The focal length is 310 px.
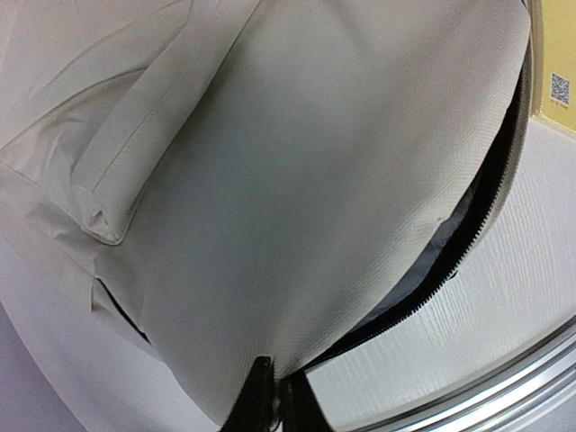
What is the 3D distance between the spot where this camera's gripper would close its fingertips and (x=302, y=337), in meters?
0.023

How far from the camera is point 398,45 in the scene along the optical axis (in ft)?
0.442

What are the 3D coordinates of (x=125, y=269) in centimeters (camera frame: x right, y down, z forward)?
(-10.8, 4.1, 19.3)

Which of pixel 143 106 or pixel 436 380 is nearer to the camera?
pixel 143 106

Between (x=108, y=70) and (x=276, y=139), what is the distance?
0.384ft

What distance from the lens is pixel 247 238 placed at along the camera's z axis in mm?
169

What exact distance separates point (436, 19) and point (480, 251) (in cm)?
14.9

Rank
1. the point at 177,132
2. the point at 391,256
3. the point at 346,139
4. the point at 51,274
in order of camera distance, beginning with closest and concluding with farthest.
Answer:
1. the point at 391,256
2. the point at 346,139
3. the point at 177,132
4. the point at 51,274

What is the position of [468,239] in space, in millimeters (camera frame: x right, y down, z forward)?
(66, 10, 93)

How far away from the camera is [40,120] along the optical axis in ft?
0.565

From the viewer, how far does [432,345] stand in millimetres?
194

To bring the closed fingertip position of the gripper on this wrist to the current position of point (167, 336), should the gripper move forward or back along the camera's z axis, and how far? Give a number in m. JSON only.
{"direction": "forward", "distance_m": 0.077}

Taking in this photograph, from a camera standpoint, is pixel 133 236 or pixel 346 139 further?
pixel 133 236

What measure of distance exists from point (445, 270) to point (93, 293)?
0.230 meters

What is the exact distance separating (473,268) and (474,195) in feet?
0.391

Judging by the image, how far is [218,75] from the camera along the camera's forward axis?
6.54 inches

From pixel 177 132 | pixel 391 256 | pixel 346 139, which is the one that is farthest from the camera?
pixel 177 132

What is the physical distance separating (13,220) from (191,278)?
0.192 meters

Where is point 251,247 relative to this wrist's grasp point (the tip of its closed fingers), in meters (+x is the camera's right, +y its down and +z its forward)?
(-0.016, -0.032, 0.074)

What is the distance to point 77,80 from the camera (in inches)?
6.31

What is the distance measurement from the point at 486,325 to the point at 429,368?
55 mm

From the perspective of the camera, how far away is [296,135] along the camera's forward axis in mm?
160

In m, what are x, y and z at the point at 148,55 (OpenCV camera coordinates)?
(-0.079, -0.093, 0.156)

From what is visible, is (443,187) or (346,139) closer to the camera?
(443,187)

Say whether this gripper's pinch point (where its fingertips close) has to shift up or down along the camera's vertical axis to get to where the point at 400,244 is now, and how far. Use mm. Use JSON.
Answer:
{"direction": "up", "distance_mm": 43}

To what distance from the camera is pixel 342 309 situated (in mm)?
78

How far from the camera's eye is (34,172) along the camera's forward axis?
187 mm
